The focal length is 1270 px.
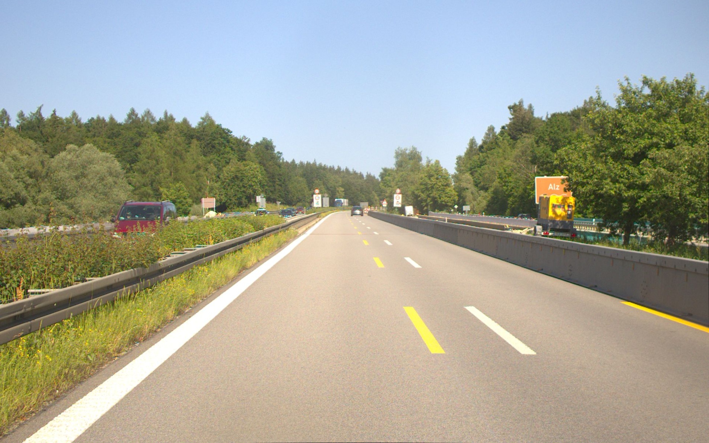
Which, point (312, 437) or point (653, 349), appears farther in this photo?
point (653, 349)

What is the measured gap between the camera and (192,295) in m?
17.4

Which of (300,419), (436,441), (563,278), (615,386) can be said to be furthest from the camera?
(563,278)

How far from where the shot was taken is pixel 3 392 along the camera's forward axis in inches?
336

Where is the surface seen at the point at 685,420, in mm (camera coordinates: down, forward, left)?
(1436, 9000, -2374)

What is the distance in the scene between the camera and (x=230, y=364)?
39.3 feet

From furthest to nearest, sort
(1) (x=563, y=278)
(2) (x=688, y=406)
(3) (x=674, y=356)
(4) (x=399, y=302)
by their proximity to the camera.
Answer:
1. (1) (x=563, y=278)
2. (4) (x=399, y=302)
3. (3) (x=674, y=356)
4. (2) (x=688, y=406)

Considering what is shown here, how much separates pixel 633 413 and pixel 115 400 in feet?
12.8

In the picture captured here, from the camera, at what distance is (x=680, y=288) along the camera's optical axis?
1778cm

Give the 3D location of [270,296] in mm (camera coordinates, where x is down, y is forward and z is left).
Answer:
(1284, 20424, 1318)

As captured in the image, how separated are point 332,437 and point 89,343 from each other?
3671 millimetres

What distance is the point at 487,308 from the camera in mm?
18394

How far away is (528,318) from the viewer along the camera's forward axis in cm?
1685

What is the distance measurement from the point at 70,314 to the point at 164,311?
12.8ft

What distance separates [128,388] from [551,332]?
6258 millimetres

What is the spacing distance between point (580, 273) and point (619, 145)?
76.8ft

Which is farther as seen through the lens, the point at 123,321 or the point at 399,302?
the point at 399,302

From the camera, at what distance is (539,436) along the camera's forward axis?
829cm

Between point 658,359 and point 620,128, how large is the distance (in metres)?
34.5

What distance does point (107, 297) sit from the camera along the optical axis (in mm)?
13433

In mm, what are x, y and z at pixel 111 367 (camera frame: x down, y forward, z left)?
(1394, 11773, 2238)

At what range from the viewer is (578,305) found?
1891cm

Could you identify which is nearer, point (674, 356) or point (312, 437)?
point (312, 437)
